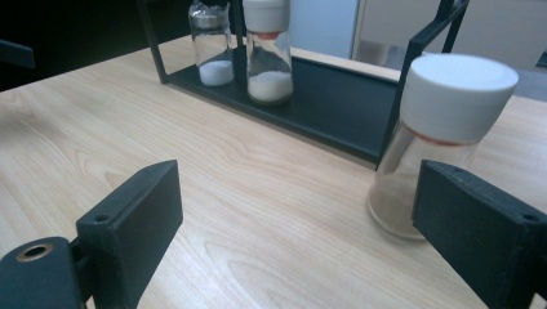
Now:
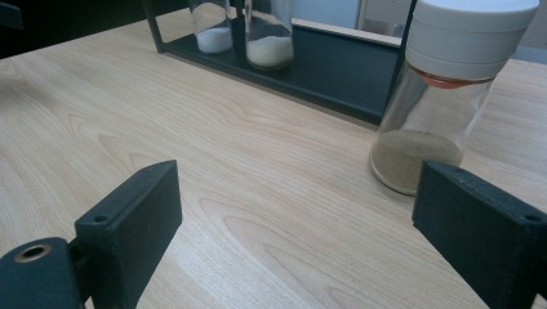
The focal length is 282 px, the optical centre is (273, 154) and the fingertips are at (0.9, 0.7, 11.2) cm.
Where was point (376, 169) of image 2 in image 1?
[373, 212]
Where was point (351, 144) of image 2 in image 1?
[350, 184]
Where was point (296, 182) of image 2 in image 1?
[297, 224]
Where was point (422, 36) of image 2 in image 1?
[414, 102]
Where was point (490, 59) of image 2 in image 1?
[476, 126]
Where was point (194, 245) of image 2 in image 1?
[200, 292]
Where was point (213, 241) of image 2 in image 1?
[219, 288]
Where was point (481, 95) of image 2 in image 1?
[469, 154]
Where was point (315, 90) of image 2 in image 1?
[314, 127]
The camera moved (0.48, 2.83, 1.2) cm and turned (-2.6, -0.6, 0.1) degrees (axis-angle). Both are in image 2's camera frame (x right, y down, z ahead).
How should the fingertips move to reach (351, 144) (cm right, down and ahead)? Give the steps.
In image 1: (350, 184)
Lens distortion: small
With the camera's turn undone = (350, 184) rotated by (2.6, 0.6, -0.1) degrees = (353, 171)
Disparity in y = 171 - 144 = 27 px
Pixels from centre = 171 - 154 = 17 px
Depth = (focal length * move down - pixels from centre * move ahead) / disparity = (282 * 2.83 - 17 * 1.2) / 27 = (798.06 - 20.4) / 27 = 777.66 / 27 = 28.8 cm
Right of the camera = (x - centre x) * depth / focal length = (351 - 273) * 28.8 / 282 = 8.0 cm
Down from the camera = (y - centre y) * depth / focal length = (144 - 154) * 28.8 / 282 = -1.0 cm
From the fingertips = (right, down, depth) - fingertips = (8.0, -1.0, 28.8) - (0.9, 0.7, 11.2) = (7.1, -1.7, 17.6) cm
Between the fingers? no
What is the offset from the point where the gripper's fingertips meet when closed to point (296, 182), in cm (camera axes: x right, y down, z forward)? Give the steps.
In image 1: (297, 224)
Lens distortion: small
With the camera's turn undone = (297, 224) rotated by (2.6, 0.6, -0.1) degrees = (300, 211)
Disparity in y = 211 - 182 = 29 px
Pixels from centre = 211 - 154 = 57 px
Depth = (focal length * move down - pixels from centre * move ahead) / disparity = (282 * 2.83 - 57 * 1.2) / 29 = (798.06 - 68.4) / 29 = 729.66 / 29 = 25.2 cm
Right of the camera = (x - centre x) * depth / focal length = (296 - 273) * 25.2 / 282 = 2.1 cm
Down from the camera = (y - centre y) * depth / focal length = (182 - 154) * 25.2 / 282 = 2.5 cm
From the fingertips = (right, down, depth) - fingertips = (2.1, 2.5, 25.2) - (0.9, 0.7, 11.2) = (1.2, 1.8, 14.0) cm
Between the fingers? no
